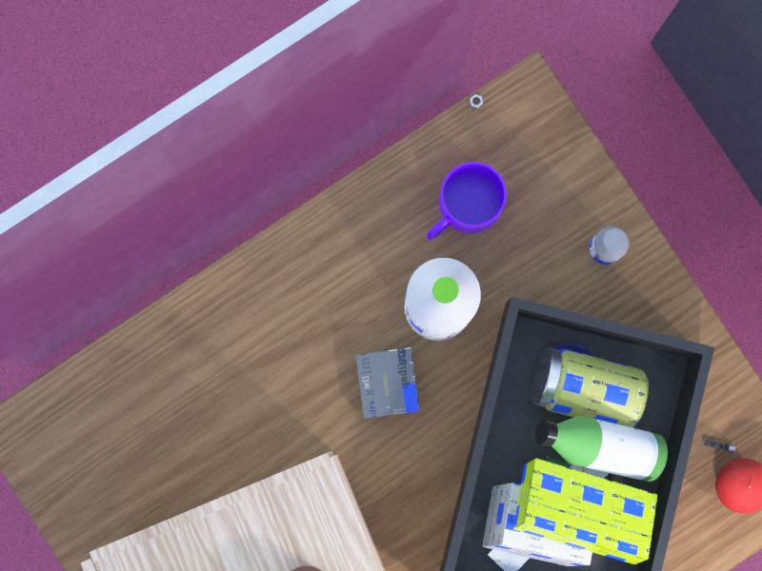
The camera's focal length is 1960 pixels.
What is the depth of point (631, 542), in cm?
240.3
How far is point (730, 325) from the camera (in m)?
3.484
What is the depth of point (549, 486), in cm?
239.0
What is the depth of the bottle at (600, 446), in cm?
239.1
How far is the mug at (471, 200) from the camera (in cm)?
263.2
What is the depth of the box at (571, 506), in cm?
245.7
